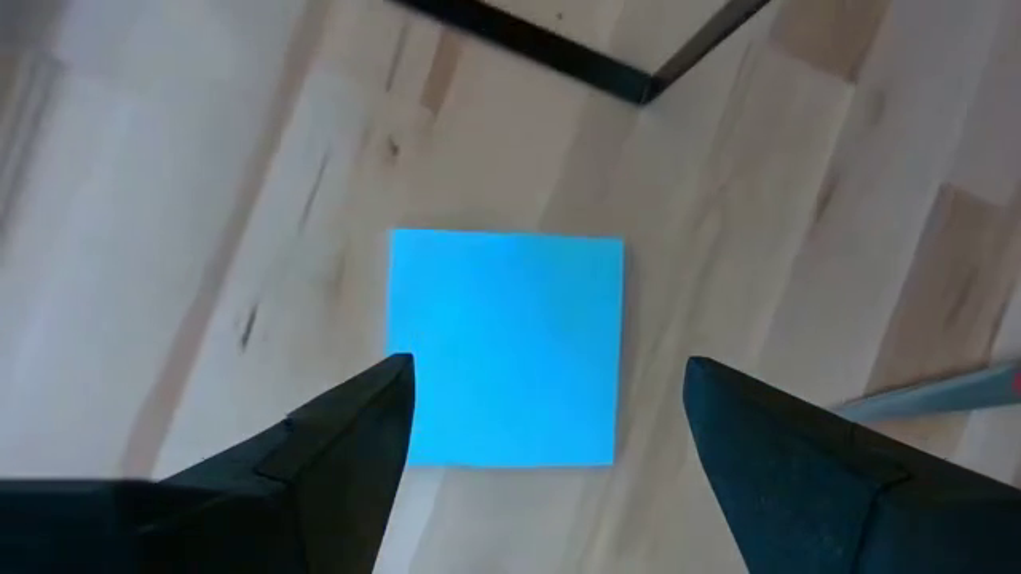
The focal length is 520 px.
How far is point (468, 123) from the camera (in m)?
0.174
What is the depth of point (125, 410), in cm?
16.5
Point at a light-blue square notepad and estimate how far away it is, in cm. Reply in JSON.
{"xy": [504, 310], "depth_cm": 17.4}
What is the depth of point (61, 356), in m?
0.162
